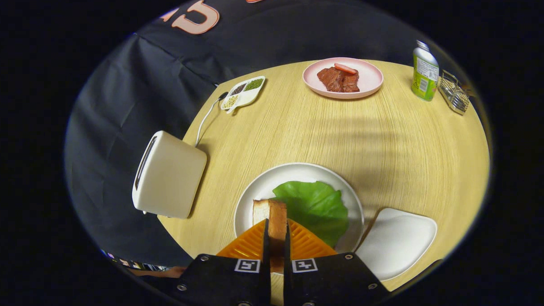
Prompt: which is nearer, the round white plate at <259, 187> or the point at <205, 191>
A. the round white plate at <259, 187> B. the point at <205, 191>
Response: A. the round white plate at <259, 187>

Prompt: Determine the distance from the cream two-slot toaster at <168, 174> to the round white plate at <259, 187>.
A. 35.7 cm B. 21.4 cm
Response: B. 21.4 cm

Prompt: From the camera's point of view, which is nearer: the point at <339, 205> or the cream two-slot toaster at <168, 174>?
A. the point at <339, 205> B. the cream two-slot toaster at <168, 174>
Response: A. the point at <339, 205>

